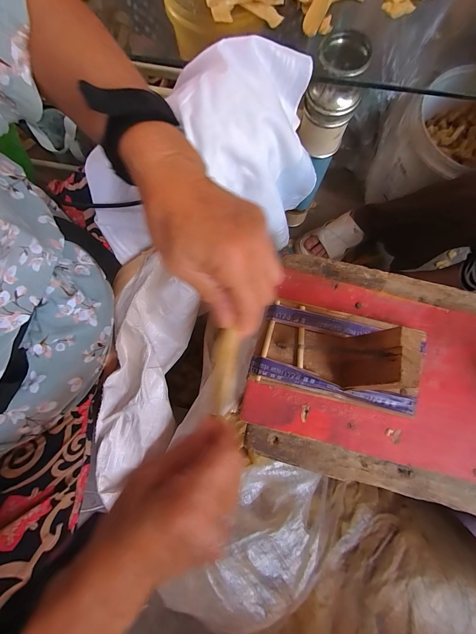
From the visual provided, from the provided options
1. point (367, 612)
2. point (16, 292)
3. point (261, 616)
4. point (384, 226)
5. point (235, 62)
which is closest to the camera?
point (16, 292)

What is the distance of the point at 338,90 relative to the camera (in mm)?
380

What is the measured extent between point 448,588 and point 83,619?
1.807ft

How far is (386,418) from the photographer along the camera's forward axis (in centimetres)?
28.0

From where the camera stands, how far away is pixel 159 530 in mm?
162

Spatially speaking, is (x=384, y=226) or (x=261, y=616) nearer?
(x=261, y=616)

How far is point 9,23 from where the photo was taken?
7.48 inches

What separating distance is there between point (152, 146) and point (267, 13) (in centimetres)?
33.2

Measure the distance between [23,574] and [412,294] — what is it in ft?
1.703

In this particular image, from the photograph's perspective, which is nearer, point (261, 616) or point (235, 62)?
point (235, 62)

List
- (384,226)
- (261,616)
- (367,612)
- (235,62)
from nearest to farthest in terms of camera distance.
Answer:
(235,62) < (261,616) < (367,612) < (384,226)

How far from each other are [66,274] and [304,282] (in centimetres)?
26.5

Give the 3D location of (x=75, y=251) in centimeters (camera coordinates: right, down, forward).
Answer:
(-18.8, -7.6, 32.3)

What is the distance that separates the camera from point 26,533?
316mm

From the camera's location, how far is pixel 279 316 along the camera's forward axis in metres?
0.277

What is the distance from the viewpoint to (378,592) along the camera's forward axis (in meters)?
0.428

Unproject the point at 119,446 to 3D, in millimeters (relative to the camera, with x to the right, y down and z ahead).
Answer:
(-183, 200, 430)

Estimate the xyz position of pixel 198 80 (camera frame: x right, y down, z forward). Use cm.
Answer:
(-4.3, -25.9, 30.6)

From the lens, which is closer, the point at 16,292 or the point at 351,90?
the point at 16,292

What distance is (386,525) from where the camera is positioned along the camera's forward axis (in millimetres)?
479

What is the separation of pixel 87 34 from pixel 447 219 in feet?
1.888

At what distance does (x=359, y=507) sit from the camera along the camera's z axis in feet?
1.610

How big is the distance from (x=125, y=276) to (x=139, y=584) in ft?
0.986
